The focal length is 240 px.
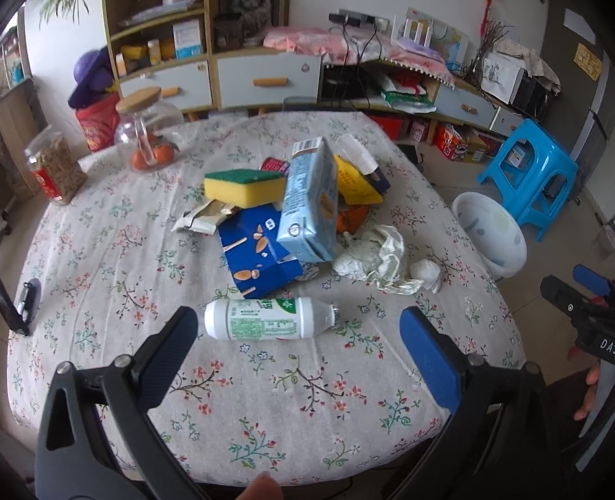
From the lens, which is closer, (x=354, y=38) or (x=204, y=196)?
(x=204, y=196)

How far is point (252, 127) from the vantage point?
1.385 ft

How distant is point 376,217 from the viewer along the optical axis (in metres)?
0.314

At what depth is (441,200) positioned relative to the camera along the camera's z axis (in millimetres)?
355

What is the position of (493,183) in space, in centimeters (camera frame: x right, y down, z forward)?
(102.4, -34.6, 99.6)

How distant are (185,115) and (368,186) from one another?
84.6cm

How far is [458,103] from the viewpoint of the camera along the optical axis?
0.840 m

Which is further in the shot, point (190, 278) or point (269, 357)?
point (190, 278)

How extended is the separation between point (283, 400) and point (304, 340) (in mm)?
61

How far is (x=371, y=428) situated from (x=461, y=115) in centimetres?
132.2

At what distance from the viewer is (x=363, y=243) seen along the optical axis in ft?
0.839

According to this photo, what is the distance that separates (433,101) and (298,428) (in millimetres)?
1217

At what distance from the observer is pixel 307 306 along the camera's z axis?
19.9cm

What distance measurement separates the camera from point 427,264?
0.250 meters

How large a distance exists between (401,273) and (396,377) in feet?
0.339

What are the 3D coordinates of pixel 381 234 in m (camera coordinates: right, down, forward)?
(0.083, -0.017, 0.262)

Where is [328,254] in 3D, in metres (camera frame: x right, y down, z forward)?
(0.018, 0.004, 0.208)

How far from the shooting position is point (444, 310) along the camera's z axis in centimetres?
24.1

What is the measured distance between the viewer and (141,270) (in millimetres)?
234

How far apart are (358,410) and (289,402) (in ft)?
0.202

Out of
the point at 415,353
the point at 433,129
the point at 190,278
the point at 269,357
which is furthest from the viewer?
the point at 433,129

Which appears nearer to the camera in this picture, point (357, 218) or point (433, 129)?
point (357, 218)

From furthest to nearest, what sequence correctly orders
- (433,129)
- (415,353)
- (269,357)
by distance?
1. (433,129)
2. (269,357)
3. (415,353)
